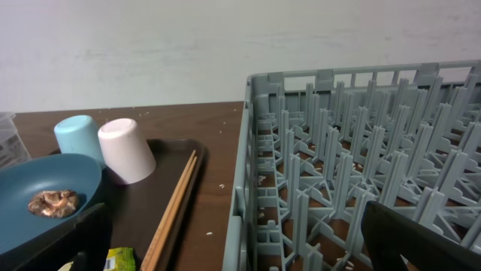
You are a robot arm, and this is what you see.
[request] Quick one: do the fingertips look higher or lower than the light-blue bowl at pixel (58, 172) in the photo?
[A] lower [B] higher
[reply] [A] lower
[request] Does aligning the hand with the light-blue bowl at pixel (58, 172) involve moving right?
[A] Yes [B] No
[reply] [B] No
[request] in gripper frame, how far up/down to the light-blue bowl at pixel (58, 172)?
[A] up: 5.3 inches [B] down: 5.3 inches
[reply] [B] down: 5.3 inches
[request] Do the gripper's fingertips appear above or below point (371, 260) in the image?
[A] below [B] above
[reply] [B] above
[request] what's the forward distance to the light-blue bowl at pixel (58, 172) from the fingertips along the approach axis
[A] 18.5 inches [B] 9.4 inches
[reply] [B] 9.4 inches
